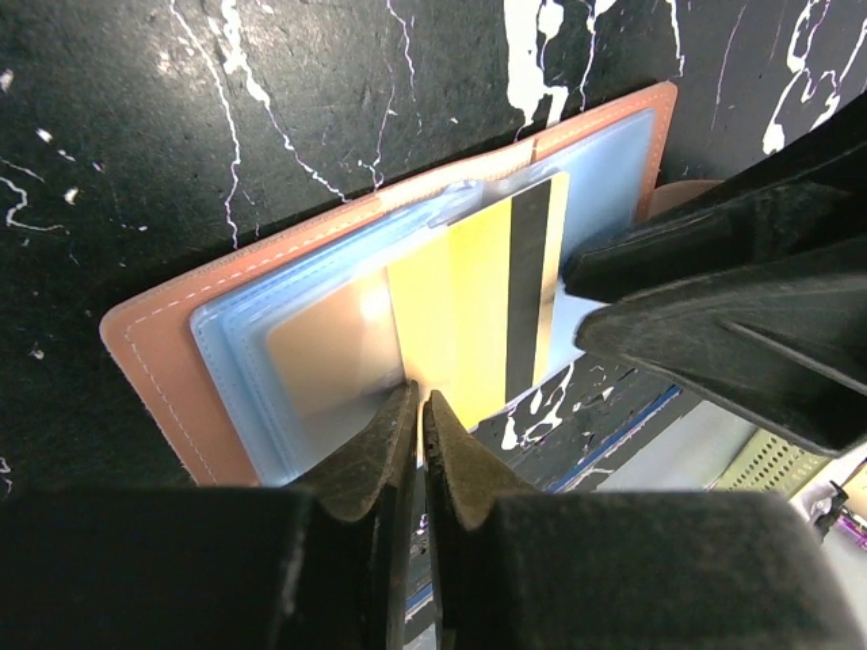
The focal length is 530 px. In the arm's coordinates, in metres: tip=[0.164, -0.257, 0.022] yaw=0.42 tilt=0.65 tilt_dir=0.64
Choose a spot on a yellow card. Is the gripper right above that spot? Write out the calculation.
Yellow card: pixel (468, 312)
Where the gripper would land: (397, 374)
Error right in the picture ≈ 0.018 m
Error up in the picture ≈ 0.020 m
Picture right, in the arm's axes = (cos(yaw), sin(yaw)) = (cos(0.42), sin(0.42)) = (0.913, 0.408)
Picture up, in the arm's axes = (-sin(yaw), cos(yaw)) = (-0.408, 0.913)
Move = error right * picture right + error up * picture up = 0.018 * (0.913, 0.408) + 0.020 * (-0.408, 0.913) = (0.008, 0.026) m
Target = tip + move = (0.164, -0.257) + (0.008, 0.026) = (0.172, -0.231) m
Distance to move = sqrt(0.008^2 + 0.026^2) = 0.027 m
Lined up (within 0.02 m)? 0.027 >= 0.02, so no
